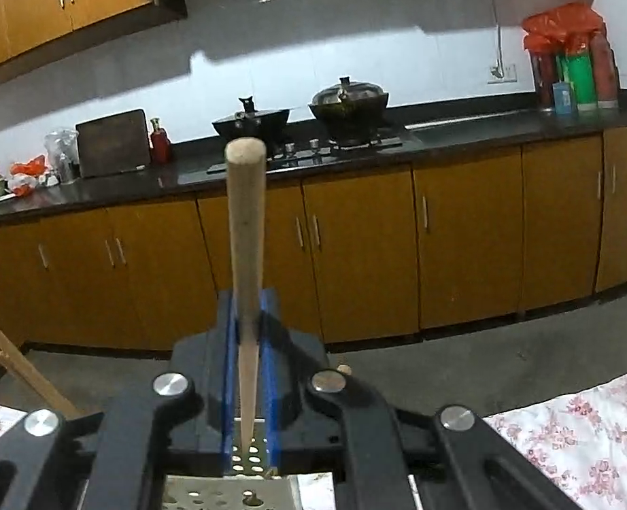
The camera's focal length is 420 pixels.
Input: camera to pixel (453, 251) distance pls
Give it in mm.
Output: 1481 mm
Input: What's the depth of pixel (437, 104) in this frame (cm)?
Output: 180.7 cm
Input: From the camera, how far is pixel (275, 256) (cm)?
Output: 151.5 cm
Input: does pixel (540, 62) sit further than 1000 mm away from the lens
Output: yep
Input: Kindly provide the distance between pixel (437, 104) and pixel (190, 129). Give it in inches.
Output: 47.3 in
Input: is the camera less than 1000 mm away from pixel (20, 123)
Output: nope
